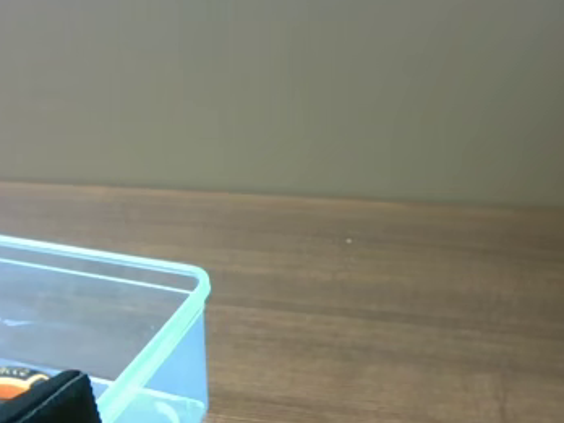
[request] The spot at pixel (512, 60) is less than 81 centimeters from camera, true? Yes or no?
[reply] yes
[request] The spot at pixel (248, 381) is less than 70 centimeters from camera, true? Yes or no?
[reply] yes
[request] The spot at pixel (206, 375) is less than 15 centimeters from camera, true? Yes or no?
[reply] no
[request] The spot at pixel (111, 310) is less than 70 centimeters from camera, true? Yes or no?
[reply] yes
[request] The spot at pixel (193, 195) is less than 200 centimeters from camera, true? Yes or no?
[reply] yes
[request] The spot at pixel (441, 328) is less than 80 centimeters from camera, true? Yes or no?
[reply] yes
